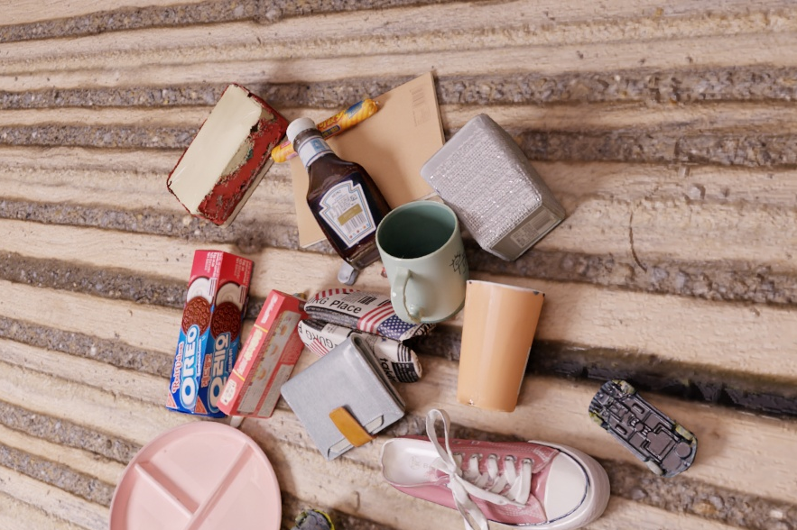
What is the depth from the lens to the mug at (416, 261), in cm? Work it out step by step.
Opposite edges: (422, 199), (422, 323)
Actual size across the view ~ 12.5 cm
Size in the image = 323 - 199 = 124 px
Focal length ~ 830 px
Distance from the camera = focal length * actual size / size in the image = 830 * 12.5 / 124 = 83.7 cm
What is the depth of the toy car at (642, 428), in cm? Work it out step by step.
Opposite edges: (596, 392), (690, 466)
Actual size across the view ~ 10.8 cm
Size in the image = sqrt((690 - 596)**2 + (466 - 392)**2) = 120 px
Distance from the camera = focal length * actual size / size in the image = 830 * 10.8 / 120 = 74.7 cm
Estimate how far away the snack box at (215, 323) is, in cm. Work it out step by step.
Opposite edges: (225, 251), (195, 415)
Actual size across the view ~ 20.9 cm
Size in the image = sqrt((225 - 195)**2 + (415 - 251)**2) = 167 px
Distance from the camera = focal length * actual size / size in the image = 830 * 20.9 / 167 = 103.9 cm
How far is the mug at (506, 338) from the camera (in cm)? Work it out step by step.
Opposite edges: (505, 284), (483, 409)
Actual size across the view ~ 12.6 cm
Size in the image = sqrt((505 - 483)**2 + (409 - 284)**2) = 127 px
Distance from the camera = focal length * actual size / size in the image = 830 * 12.6 / 127 = 82.3 cm
